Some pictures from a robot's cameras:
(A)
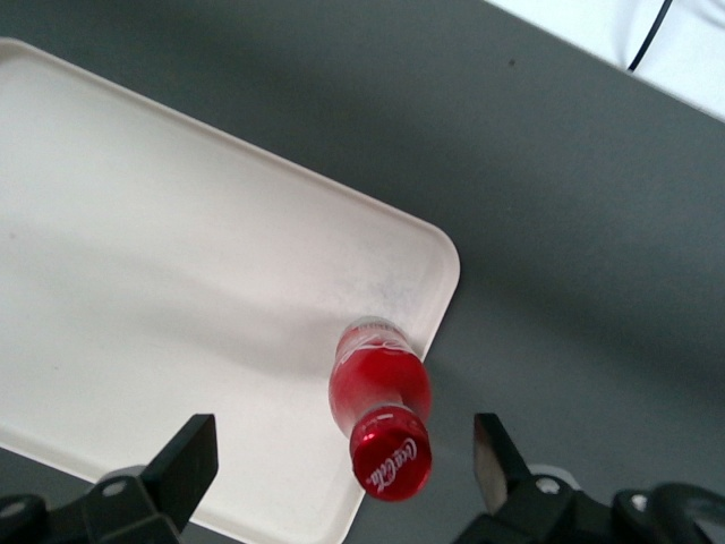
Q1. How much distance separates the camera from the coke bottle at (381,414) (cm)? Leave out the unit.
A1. 15.2

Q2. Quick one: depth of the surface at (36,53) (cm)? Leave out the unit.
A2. 31.1

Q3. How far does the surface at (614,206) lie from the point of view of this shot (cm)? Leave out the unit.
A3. 33.8

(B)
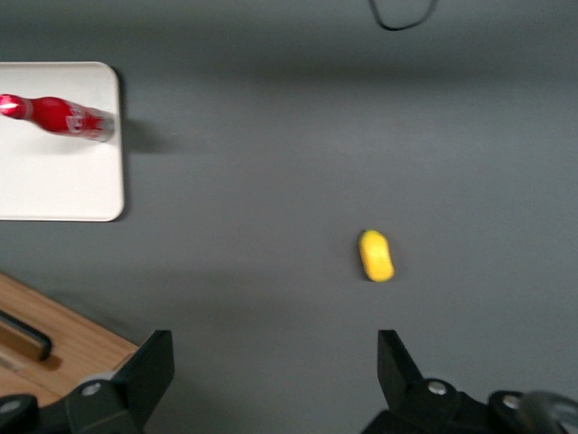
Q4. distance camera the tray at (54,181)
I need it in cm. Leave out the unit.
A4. 60.4

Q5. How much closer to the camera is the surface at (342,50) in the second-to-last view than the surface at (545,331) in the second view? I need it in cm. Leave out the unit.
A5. 27.5

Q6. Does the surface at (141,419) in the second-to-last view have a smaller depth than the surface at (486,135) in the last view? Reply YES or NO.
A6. YES.

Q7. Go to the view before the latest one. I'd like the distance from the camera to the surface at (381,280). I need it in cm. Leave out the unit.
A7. 32.8

